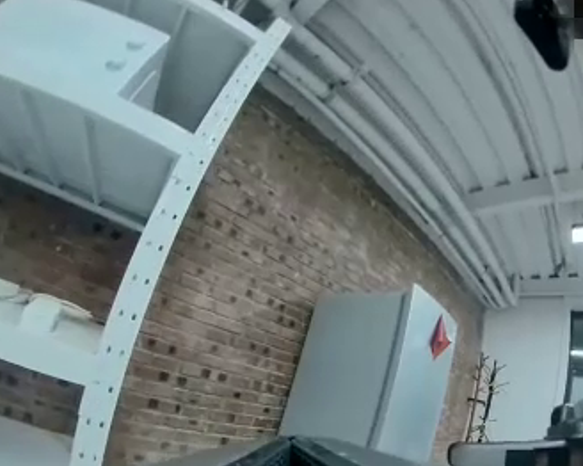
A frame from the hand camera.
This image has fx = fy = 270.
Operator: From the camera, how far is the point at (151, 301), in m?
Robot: about 0.968 m
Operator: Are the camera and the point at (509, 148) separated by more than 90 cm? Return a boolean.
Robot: true
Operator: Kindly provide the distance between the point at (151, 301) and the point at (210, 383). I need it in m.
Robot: about 0.441 m
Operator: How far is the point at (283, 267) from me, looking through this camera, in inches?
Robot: about 54.3 in
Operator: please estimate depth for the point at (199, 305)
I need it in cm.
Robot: about 108.0 cm
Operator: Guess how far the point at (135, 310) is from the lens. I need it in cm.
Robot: about 36.7 cm
